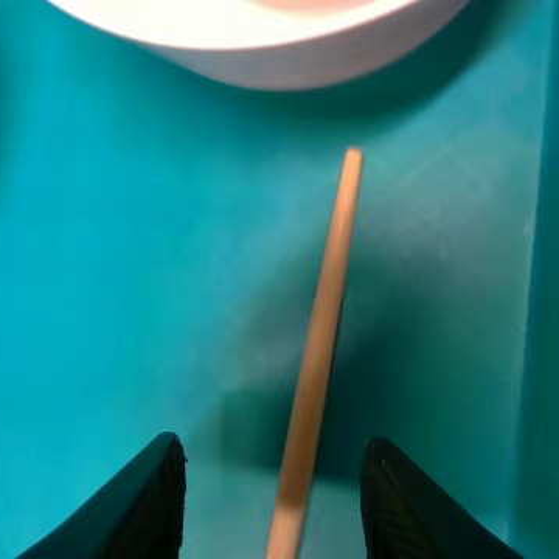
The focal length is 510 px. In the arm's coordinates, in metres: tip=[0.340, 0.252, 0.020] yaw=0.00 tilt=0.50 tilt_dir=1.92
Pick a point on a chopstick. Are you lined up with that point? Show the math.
Chopstick: pixel (322, 339)
Where the gripper would land: (289, 427)
Error right in the picture ~ 0.008 m
Error up in the picture ~ 0.021 m
Picture right, in the arm's axes = (cos(yaw), sin(yaw)) = (cos(0.00), sin(0.00)) = (1.000, 0.000)
Picture up, in the arm's axes = (-sin(yaw), cos(yaw)) = (0.000, 1.000)
Move = error right * picture right + error up * picture up = 0.008 * (1.000, 0.000) + 0.021 * (0.000, 1.000) = (0.008, 0.021) m
New position = tip + move = (0.340, 0.252) + (0.008, 0.021) = (0.348, 0.273) m
Length of the move = sqrt(0.008**2 + 0.021**2) = 0.022 m
Lined up (within 0.02 m)? 0.022 >= 0.02, so no
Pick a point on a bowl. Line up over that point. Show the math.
Bowl: pixel (280, 45)
Where the gripper would land: (289, 427)
Error right in the picture ~ 0.005 m
Error up in the picture ~ 0.070 m
Picture right, in the arm's axes = (cos(yaw), sin(yaw)) = (cos(0.00), sin(0.00)) = (1.000, 0.000)
Picture up, in the arm's axes = (-sin(yaw), cos(yaw)) = (0.000, 1.000)
Move = error right * picture right + error up * picture up = 0.005 * (1.000, 0.000) + 0.070 * (0.000, 1.000) = (0.005, 0.070) m
New position = tip + move = (0.340, 0.252) + (0.005, 0.070) = (0.345, 0.322) m
Length of the move = sqrt(0.005**2 + 0.070**2) = 0.070 m
Already lined up (within 0.02 m)? 0.070 >= 0.02, so no
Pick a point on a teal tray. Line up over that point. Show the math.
Teal tray: pixel (90, 326)
Where the gripper would land: (289, 427)
Error right in the picture ~ -0.053 m
Error up in the picture ~ 0.023 m
Picture right, in the arm's axes = (cos(yaw), sin(yaw)) = (cos(0.00), sin(0.00)) = (1.000, 0.000)
Picture up, in the arm's axes = (-sin(yaw), cos(yaw)) = (0.000, 1.000)
Move = error right * picture right + error up * picture up = -0.053 * (1.000, 0.000) + 0.023 * (0.000, 1.000) = (-0.053, 0.023) m
New position = tip + move = (0.340, 0.252) + (-0.053, 0.023) = (0.287, 0.275) m
Length of the move = sqrt((-0.053)**2 + 0.023**2) = 0.058 m
Already lined up (within 0.02 m)? 0.058 >= 0.02, so no
